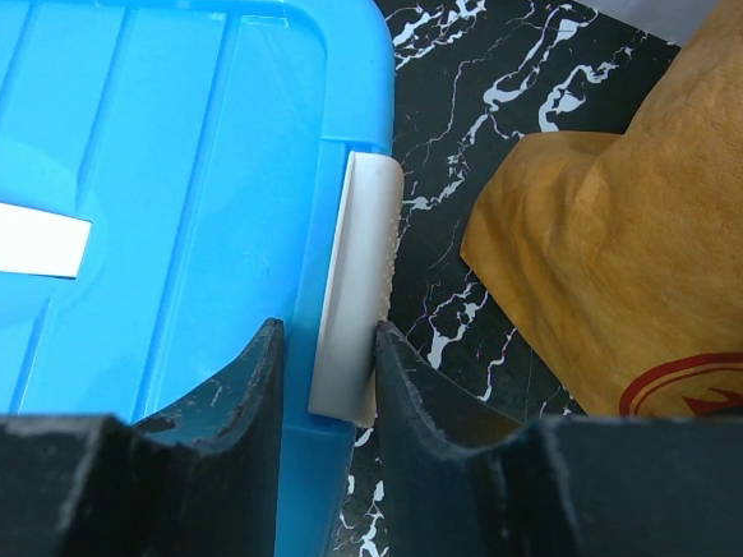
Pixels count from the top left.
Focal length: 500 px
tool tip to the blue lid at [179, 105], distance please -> roughly 0.101 m
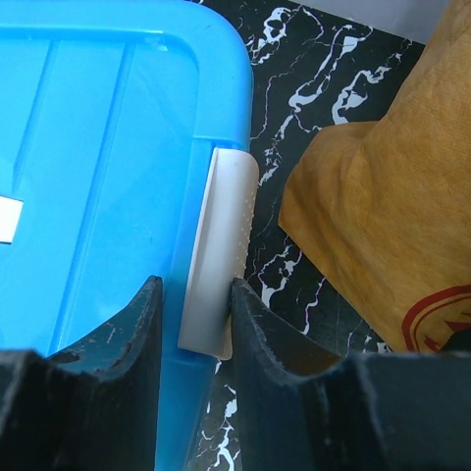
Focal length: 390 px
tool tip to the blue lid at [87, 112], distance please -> roughly 0.101 m
